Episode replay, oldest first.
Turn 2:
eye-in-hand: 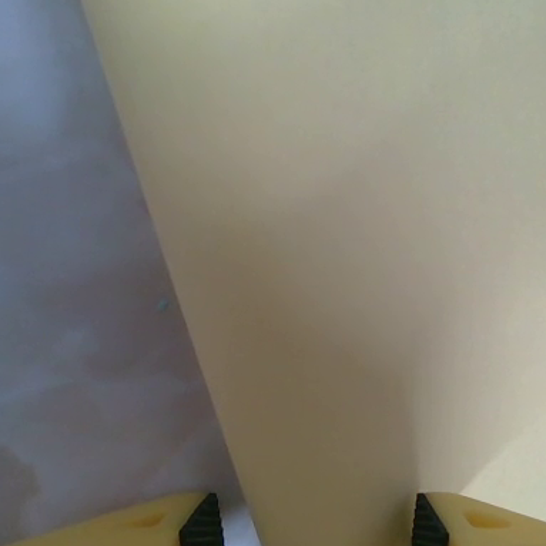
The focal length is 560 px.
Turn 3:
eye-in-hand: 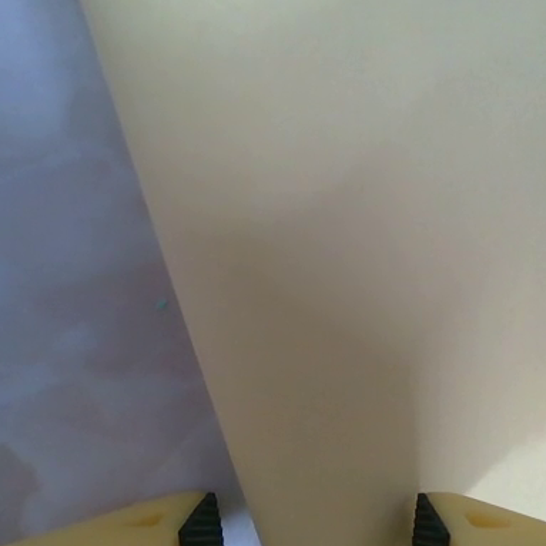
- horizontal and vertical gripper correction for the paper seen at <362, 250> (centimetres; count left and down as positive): -0.8, -4.1
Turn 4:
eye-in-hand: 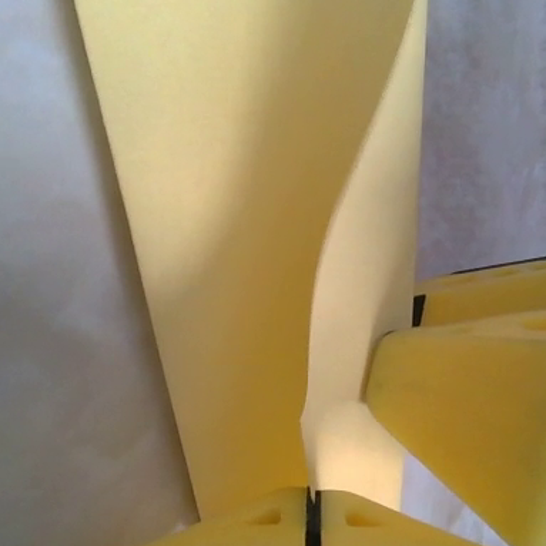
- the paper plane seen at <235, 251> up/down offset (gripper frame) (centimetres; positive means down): -4.1
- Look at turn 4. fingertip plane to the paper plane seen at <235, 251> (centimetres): 1.6
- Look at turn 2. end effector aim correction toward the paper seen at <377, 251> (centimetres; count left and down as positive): -1.0, -4.1
